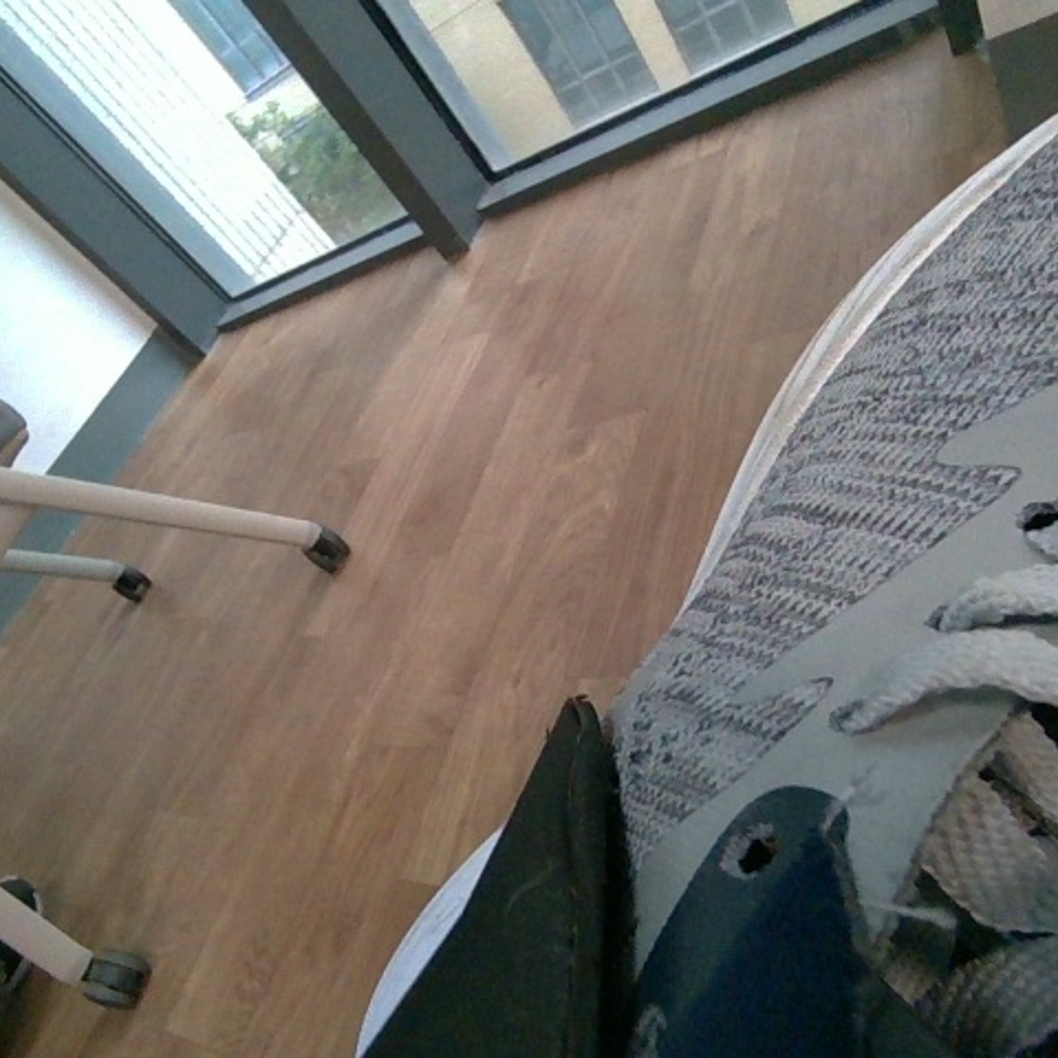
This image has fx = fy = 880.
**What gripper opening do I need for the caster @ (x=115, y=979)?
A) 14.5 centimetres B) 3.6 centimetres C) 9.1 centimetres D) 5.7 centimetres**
D

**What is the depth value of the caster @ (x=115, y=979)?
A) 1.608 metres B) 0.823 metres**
B

